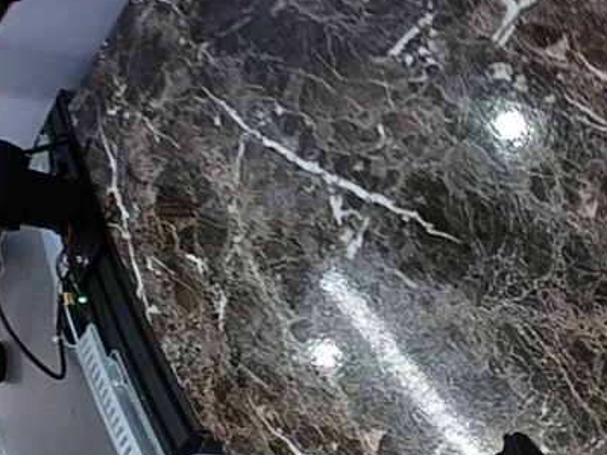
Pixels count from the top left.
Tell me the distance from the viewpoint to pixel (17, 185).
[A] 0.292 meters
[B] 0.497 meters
B

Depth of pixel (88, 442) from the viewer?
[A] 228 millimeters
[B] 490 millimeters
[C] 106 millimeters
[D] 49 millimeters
B

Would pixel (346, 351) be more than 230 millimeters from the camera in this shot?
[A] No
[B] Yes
B

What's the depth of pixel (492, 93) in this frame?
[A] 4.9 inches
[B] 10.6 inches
B

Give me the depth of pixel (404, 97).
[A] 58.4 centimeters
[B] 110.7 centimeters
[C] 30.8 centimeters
C

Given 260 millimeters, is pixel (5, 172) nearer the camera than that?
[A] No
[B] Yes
A

